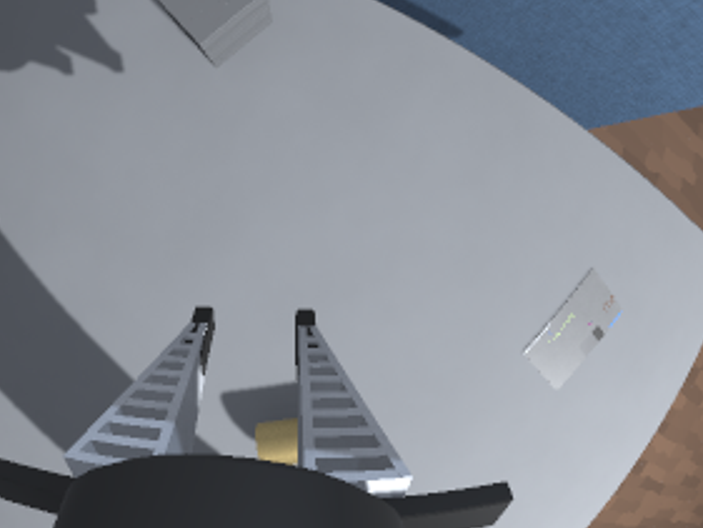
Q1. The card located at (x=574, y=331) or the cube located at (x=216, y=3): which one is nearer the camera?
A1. cube

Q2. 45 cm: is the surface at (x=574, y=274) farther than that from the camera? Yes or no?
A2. no

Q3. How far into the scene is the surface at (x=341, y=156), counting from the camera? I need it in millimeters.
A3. 277

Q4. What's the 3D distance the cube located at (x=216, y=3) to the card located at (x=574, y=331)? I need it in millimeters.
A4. 341

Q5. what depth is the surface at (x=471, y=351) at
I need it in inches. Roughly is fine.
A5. 12

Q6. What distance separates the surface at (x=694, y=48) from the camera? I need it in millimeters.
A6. 362

